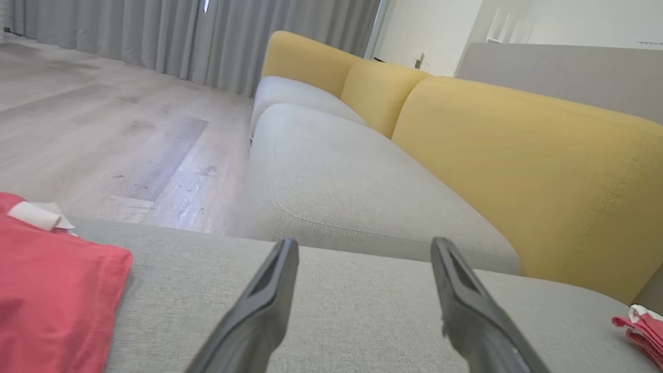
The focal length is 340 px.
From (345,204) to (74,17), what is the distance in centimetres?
357.4

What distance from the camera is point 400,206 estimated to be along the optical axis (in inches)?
25.88

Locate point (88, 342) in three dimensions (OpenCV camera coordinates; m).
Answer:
(-0.127, 0.082, 0.178)

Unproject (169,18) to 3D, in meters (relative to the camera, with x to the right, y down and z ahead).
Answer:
(-1.403, -1.458, 3.205)

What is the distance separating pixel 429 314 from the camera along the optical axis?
0.31m

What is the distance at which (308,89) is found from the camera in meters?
2.18

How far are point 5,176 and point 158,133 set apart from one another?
2.498ft

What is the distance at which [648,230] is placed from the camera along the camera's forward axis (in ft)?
2.06

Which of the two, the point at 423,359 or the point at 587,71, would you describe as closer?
the point at 423,359

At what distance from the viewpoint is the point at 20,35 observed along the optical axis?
3.03 m

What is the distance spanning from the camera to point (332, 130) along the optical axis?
1144mm

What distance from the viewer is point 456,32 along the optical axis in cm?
190.5

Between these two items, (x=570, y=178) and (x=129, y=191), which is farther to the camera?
(x=129, y=191)

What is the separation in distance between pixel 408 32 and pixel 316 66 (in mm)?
726

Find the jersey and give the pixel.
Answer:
(1, 304)

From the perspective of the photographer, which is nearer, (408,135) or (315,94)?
(408,135)

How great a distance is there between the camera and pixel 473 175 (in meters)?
0.98

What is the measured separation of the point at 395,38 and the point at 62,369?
3.03m
